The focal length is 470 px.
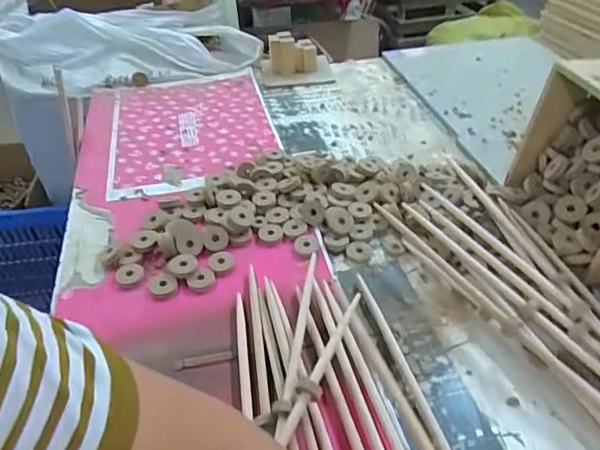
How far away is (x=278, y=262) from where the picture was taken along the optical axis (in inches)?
24.74

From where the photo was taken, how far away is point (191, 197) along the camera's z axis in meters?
0.710

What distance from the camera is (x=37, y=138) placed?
1089 millimetres

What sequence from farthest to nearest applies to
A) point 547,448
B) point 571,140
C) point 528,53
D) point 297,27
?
point 297,27 → point 528,53 → point 571,140 → point 547,448

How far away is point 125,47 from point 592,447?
110.0 cm

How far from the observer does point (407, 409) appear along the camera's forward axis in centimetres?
48.3

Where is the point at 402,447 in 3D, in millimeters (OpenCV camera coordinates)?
(97, 209, 445)

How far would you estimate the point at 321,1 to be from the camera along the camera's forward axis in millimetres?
2258

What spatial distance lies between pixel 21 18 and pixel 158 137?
21.89 inches

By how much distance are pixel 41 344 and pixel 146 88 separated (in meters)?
0.893

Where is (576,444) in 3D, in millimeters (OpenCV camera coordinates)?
(267, 212, 456)

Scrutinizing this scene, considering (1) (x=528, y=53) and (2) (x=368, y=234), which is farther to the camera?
(1) (x=528, y=53)

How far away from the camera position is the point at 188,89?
1021 mm

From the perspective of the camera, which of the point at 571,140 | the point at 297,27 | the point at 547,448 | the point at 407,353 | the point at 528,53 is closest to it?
the point at 547,448

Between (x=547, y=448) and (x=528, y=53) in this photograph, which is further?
(x=528, y=53)

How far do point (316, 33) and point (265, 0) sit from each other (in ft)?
0.994

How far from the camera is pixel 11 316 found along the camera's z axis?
0.716ft

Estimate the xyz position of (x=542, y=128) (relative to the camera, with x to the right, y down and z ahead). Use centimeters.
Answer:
(32.2, -12.8, 62.7)

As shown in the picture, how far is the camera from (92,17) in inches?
43.15

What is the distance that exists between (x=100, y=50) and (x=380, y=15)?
1614 millimetres

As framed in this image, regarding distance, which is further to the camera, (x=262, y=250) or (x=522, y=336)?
(x=262, y=250)

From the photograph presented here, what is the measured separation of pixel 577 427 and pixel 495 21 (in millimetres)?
2069

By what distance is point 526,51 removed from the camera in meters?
1.028
